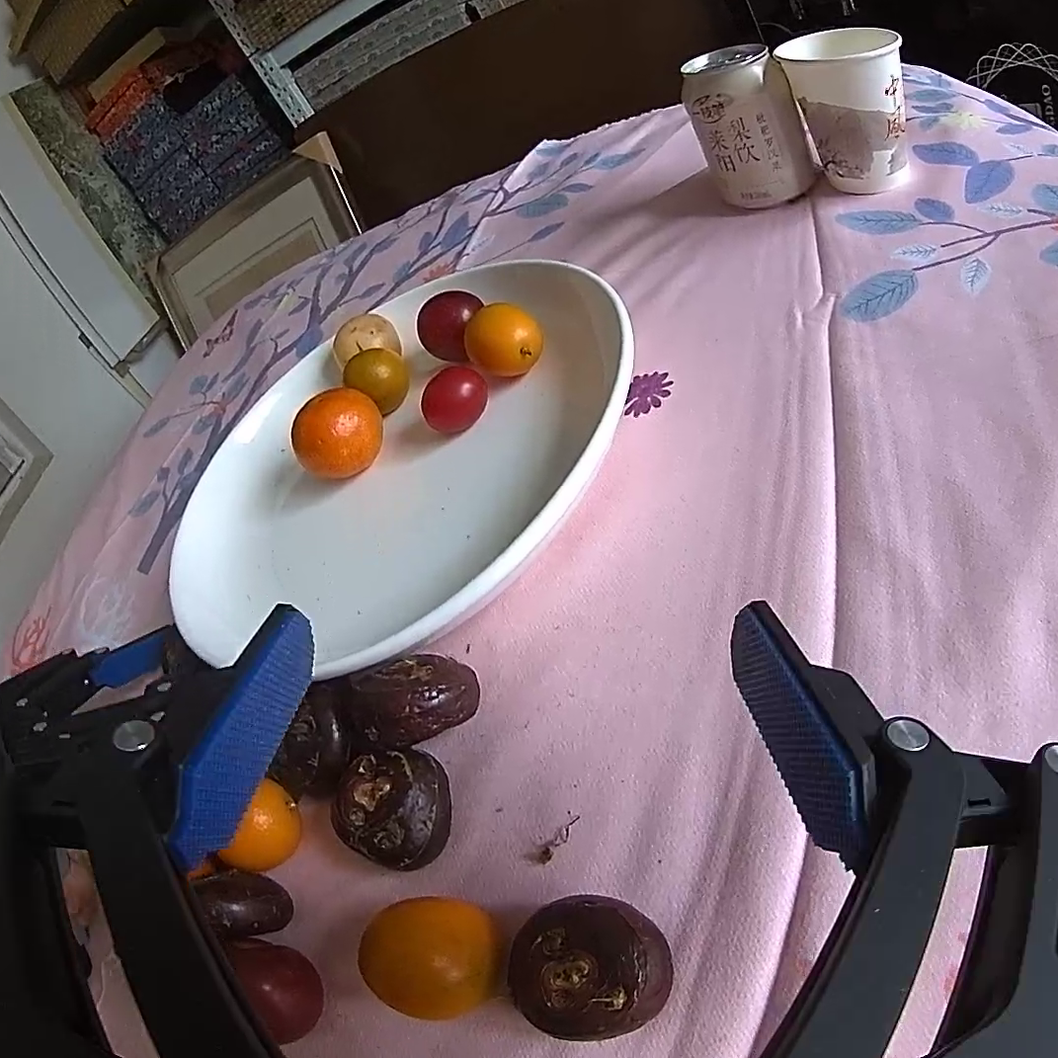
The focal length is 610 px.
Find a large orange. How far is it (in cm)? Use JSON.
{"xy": [336, 432], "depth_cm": 28.0}
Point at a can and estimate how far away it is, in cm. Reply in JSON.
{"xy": [737, 93], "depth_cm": 27.2}
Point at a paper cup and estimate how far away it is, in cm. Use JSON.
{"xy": [847, 80], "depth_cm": 23.1}
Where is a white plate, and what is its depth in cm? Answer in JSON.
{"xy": [397, 552], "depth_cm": 25.1}
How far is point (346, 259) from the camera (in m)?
0.58
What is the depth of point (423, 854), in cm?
14.8
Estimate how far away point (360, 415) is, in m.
0.29
